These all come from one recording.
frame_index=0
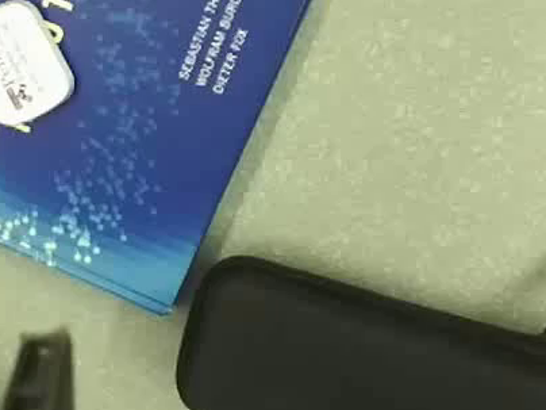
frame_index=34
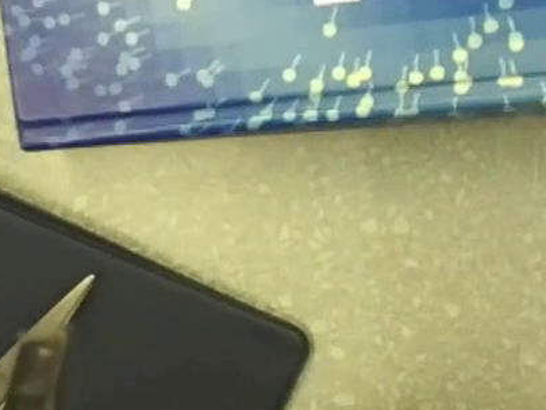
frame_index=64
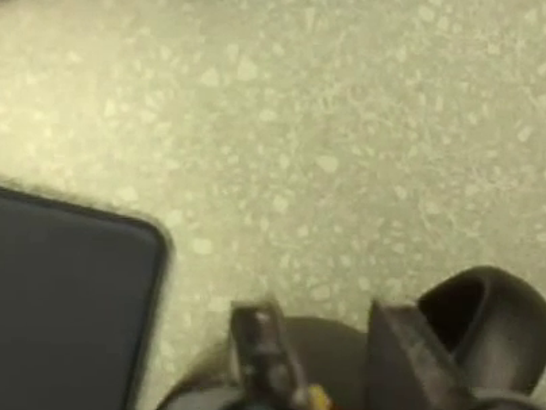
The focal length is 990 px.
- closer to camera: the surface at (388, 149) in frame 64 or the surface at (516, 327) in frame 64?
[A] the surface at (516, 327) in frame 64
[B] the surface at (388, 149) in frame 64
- [A]
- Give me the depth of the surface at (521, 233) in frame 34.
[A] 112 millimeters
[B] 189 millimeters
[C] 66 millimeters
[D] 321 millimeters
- [D]
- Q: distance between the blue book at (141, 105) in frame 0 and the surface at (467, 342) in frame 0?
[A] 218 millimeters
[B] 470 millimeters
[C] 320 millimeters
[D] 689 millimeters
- [A]
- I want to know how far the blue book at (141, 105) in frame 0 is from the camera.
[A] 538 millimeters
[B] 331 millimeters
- [A]
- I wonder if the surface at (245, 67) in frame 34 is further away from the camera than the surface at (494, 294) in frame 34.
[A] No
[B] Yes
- [A]
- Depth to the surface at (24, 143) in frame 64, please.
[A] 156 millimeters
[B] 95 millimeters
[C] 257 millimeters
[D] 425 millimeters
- [C]
